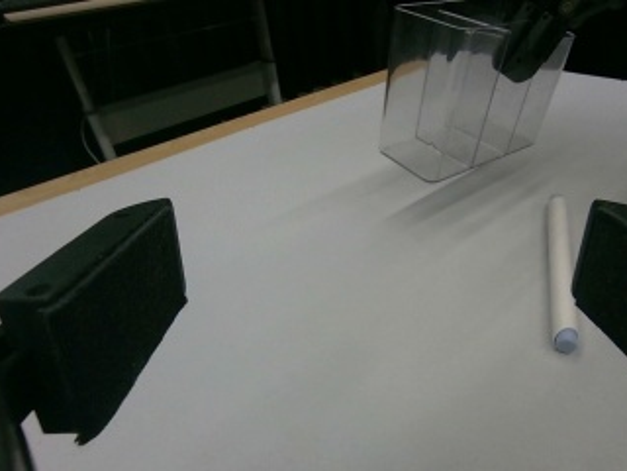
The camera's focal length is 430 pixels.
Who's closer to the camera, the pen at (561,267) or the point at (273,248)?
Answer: The pen at (561,267).
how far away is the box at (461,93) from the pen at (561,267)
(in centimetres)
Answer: Approximately 12.2 centimetres.
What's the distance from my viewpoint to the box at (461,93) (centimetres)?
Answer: Approximately 24.8 centimetres.
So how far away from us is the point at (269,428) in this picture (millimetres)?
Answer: Approximately 206 millimetres.
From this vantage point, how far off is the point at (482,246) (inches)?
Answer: Approximately 11.5 inches.
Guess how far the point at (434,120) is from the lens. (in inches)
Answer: Approximately 10.3 inches.
